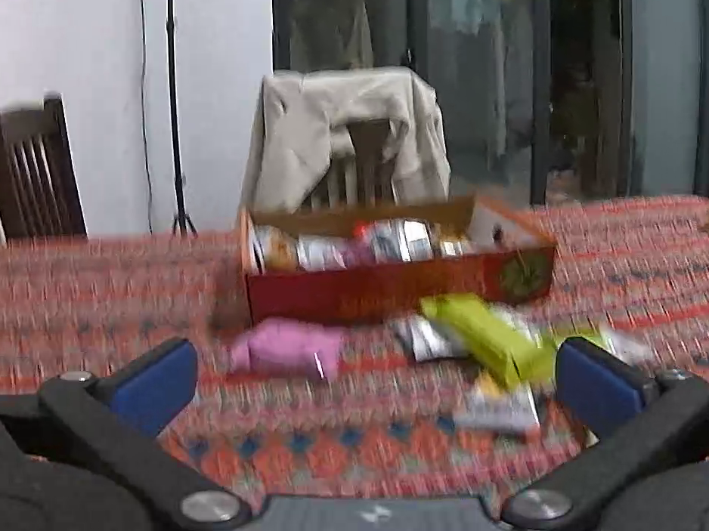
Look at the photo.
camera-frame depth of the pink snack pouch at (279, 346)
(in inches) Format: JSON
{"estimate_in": 17.7}
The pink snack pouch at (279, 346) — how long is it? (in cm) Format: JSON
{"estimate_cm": 9.1}
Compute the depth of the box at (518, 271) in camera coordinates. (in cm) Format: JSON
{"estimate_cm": 56.1}
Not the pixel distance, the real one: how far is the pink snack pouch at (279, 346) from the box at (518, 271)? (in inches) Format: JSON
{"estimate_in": 10.0}
